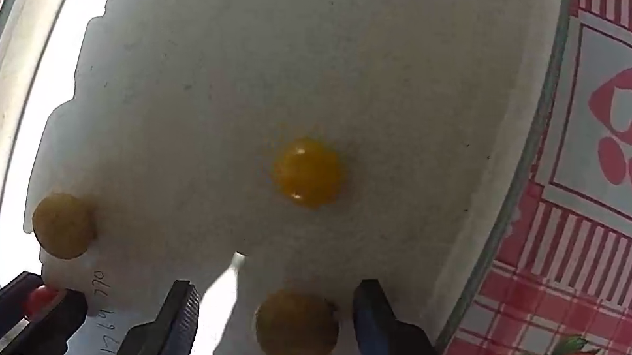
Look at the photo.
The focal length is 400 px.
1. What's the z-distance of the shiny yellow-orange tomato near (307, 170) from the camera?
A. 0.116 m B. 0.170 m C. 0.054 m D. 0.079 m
A
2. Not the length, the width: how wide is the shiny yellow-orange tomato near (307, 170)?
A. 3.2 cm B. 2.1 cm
B
